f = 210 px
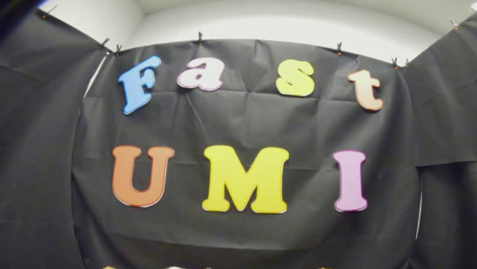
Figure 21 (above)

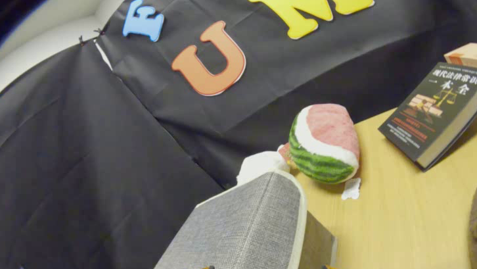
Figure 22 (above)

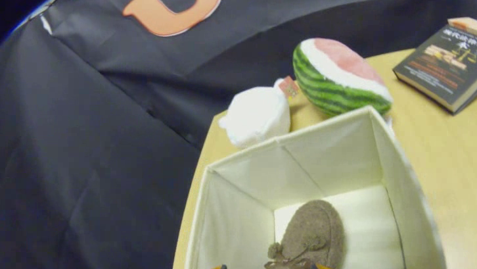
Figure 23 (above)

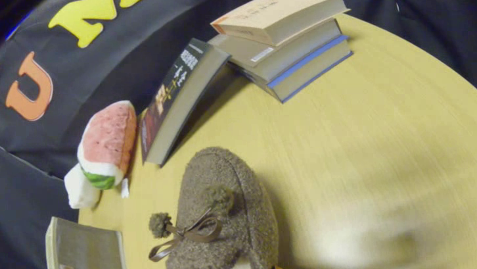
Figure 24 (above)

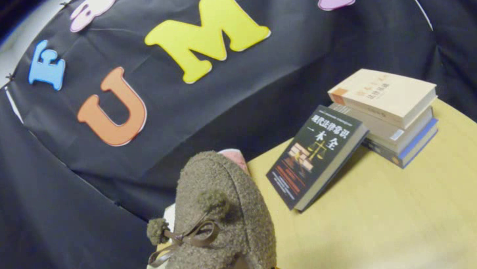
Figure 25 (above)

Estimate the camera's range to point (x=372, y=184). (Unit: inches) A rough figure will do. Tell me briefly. Around 16 in.
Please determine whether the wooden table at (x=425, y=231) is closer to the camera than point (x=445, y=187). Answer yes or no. Yes.
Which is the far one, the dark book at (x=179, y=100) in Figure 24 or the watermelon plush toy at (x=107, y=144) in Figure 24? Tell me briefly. The watermelon plush toy, by depth.
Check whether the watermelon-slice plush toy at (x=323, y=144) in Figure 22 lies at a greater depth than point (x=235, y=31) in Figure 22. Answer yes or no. No.
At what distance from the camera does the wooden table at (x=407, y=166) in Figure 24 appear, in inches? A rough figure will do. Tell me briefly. Close to 6 in.
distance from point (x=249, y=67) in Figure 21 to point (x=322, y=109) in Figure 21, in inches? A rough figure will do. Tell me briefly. approx 18 in
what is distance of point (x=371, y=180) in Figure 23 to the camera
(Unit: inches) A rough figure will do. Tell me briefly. Maybe 9 in.
